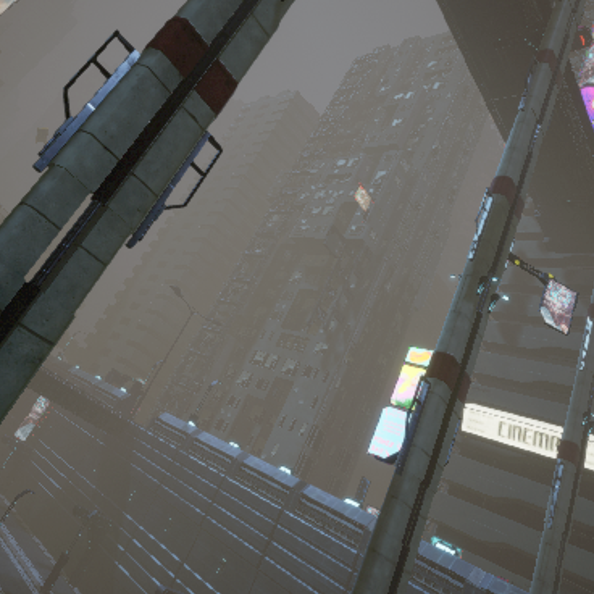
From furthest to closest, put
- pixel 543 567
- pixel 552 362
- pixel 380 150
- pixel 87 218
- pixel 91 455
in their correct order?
pixel 380 150 → pixel 91 455 → pixel 552 362 → pixel 543 567 → pixel 87 218

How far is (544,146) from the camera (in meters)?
38.0

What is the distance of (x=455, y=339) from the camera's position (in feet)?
69.1

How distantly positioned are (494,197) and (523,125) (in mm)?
4630

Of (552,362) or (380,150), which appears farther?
(380,150)

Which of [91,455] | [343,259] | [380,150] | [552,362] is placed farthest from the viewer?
[380,150]

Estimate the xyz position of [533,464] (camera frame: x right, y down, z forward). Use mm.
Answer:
(17159, 11803, 42531)

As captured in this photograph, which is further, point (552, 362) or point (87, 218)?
point (552, 362)

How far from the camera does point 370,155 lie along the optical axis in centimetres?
7646

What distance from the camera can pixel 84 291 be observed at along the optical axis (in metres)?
9.79

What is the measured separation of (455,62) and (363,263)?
3746cm

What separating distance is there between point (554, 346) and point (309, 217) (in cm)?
3598

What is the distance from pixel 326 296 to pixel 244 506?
3450 cm

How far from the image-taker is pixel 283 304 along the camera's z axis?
226 ft

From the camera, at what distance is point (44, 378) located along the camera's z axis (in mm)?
43239

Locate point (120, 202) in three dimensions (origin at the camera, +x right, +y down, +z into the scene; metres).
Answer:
(-3.60, -1.93, 10.04)

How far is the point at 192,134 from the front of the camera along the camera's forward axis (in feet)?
36.5

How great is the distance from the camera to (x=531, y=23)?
98.1ft

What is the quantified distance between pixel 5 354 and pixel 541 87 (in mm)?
27063

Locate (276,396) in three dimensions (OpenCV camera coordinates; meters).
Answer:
(-2.67, 11.18, 63.58)

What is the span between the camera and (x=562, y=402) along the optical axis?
4364cm

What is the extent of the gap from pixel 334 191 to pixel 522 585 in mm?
47696

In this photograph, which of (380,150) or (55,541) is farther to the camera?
(380,150)
